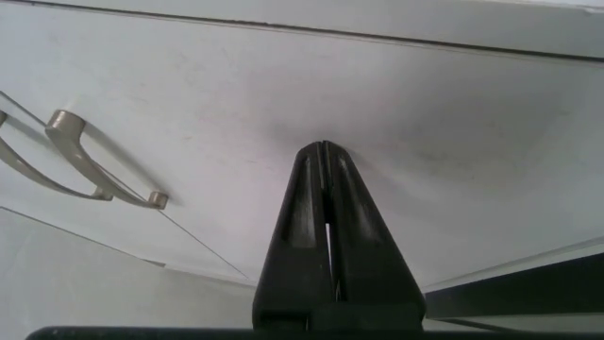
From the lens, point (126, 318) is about 0.77 m away.
